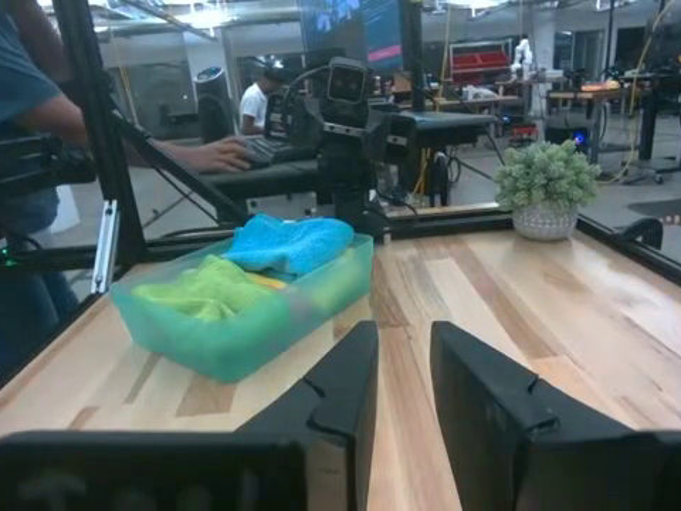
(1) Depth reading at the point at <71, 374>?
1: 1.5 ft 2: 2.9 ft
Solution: 1
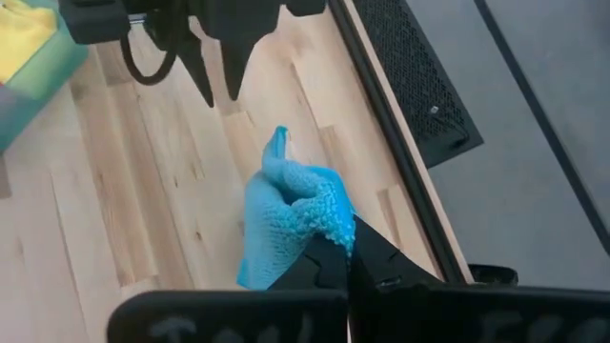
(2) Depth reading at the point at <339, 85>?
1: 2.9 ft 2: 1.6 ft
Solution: 2
